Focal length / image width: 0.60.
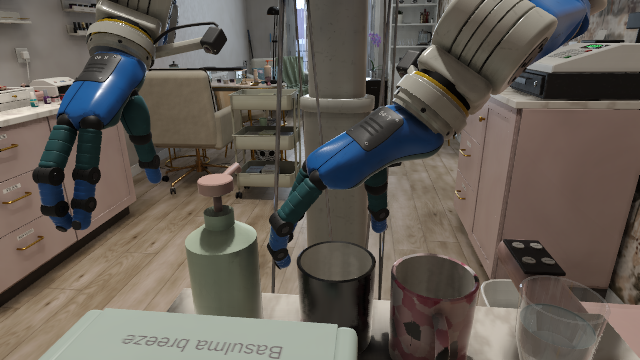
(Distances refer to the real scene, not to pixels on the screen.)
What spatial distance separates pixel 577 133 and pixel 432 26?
5.429m

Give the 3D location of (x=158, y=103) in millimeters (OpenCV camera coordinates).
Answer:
(-1152, -546, 2789)

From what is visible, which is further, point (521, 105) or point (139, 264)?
point (139, 264)

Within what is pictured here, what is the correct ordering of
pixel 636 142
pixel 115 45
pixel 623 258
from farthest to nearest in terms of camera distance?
pixel 623 258, pixel 636 142, pixel 115 45

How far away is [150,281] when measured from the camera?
1.952 meters

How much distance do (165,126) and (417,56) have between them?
2.785 metres

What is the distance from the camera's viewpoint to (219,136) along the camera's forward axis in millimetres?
2901

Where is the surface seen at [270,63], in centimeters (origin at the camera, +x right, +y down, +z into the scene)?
(-78.9, -185.7, 623.0)

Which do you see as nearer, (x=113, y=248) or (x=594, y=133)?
(x=594, y=133)

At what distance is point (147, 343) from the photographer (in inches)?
9.51

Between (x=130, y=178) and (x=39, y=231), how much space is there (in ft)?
2.531

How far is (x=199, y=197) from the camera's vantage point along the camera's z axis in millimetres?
2996

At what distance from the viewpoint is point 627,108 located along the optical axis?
1440 mm

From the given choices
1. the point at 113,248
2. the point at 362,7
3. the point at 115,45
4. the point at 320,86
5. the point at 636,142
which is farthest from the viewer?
the point at 113,248

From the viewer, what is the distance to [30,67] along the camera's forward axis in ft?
7.905

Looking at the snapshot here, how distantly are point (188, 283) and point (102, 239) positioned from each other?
2.686 feet

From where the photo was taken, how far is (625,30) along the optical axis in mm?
1656

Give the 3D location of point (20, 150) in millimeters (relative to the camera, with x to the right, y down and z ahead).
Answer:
(-1363, -134, 1779)

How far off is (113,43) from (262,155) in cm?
327.2

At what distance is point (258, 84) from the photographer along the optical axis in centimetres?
335.8

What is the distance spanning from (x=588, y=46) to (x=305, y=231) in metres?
1.688

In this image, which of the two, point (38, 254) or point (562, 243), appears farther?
point (38, 254)

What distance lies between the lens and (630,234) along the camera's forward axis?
1.589 meters
